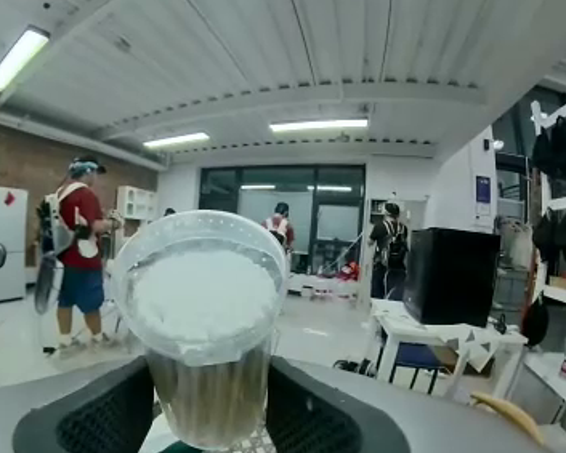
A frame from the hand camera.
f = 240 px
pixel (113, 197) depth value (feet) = 13
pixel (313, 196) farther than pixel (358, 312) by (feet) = 4
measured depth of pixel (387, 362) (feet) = 4
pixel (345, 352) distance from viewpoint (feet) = 8
